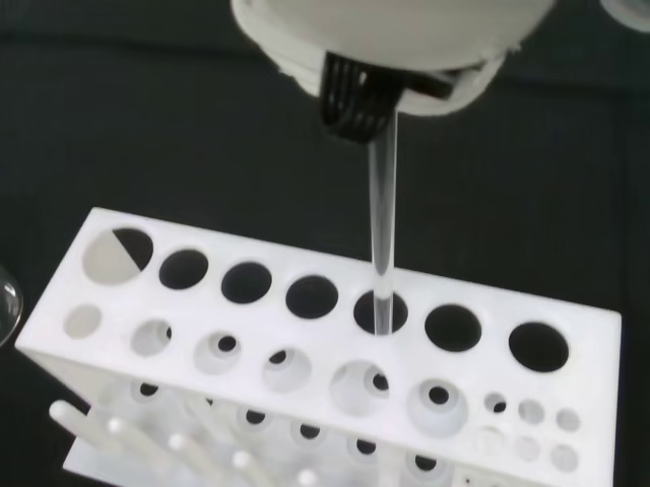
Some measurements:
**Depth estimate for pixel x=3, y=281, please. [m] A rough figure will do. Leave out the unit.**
0.36

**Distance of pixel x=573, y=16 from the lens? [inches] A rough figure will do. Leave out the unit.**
18

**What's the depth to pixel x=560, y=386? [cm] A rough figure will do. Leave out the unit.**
23

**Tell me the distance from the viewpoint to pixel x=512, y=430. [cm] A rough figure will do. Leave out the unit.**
22

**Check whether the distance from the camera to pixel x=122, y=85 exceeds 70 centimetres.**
No

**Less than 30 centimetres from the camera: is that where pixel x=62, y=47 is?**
No

